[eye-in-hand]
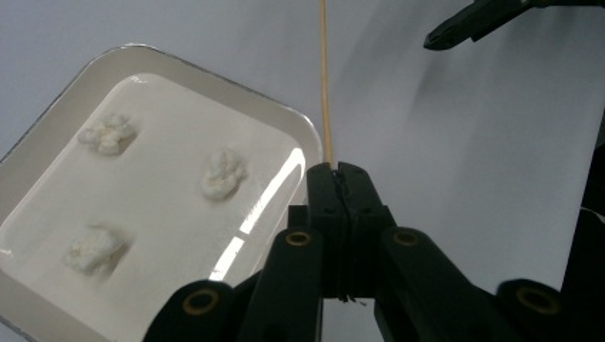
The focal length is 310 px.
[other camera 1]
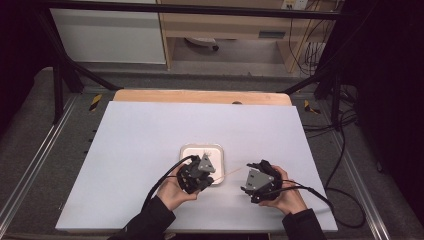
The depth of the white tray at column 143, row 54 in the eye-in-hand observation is 18.4 centimetres.
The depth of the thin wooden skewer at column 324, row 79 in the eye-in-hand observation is 19.2 centimetres.
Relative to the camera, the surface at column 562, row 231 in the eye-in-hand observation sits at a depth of 16.0 centimetres.
